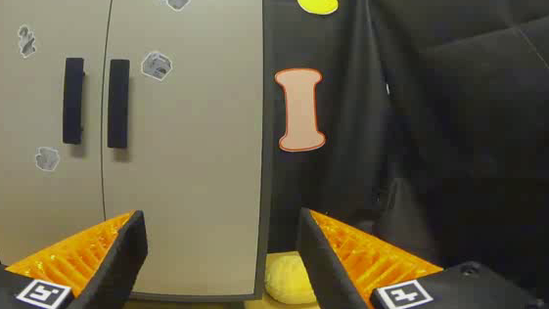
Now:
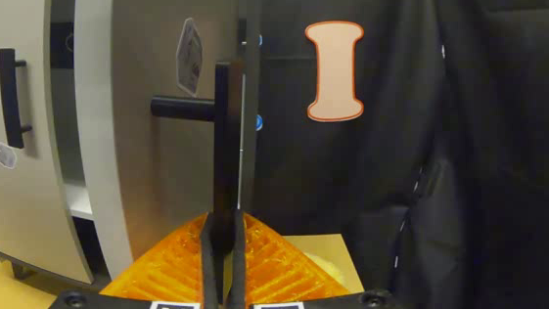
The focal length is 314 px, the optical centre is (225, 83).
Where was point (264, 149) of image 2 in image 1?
hidden
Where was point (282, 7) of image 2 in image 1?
hidden
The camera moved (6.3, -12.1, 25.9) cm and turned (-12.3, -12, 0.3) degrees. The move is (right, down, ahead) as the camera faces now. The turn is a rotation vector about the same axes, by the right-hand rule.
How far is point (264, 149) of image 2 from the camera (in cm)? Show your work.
Same point in image 1: hidden, so can't triangulate
Depth: about 88.2 cm
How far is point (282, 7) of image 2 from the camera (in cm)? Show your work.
Same point in image 1: hidden, so can't triangulate
Depth: about 84.5 cm
